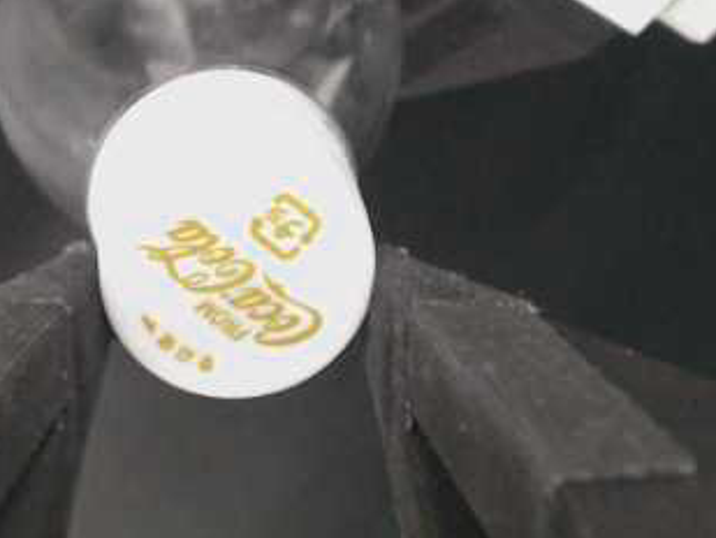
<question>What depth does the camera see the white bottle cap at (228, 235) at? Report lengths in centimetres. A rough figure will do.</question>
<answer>roughly 15 centimetres</answer>
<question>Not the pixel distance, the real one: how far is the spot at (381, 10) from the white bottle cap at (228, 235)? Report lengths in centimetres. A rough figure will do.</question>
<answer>roughly 8 centimetres</answer>
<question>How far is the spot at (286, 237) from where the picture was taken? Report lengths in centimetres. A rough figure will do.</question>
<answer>roughly 15 centimetres</answer>
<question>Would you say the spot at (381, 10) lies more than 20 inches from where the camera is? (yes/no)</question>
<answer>no</answer>
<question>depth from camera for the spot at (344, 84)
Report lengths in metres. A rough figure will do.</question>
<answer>roughly 0.22 metres</answer>
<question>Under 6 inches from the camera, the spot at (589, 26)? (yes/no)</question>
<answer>no</answer>
